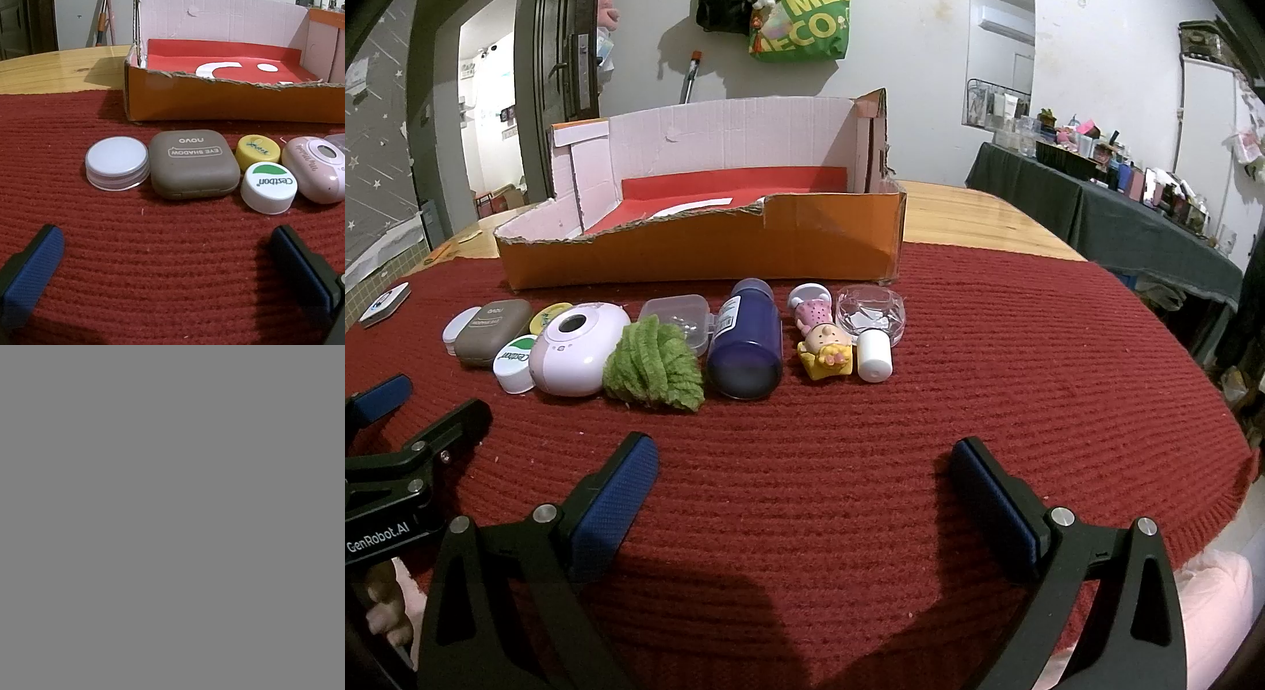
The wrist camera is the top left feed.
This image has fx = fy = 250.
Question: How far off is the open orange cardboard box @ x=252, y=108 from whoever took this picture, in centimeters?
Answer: approx. 18.3 centimeters

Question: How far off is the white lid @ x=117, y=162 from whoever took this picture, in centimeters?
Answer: approx. 13.9 centimeters

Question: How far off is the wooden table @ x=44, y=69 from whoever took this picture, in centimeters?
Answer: approx. 35.1 centimeters

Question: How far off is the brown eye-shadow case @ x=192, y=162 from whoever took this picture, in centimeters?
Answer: approx. 13.0 centimeters

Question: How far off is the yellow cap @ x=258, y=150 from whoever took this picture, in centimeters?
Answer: approx. 14.7 centimeters

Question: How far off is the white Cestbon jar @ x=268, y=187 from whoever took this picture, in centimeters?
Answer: approx. 12.1 centimeters

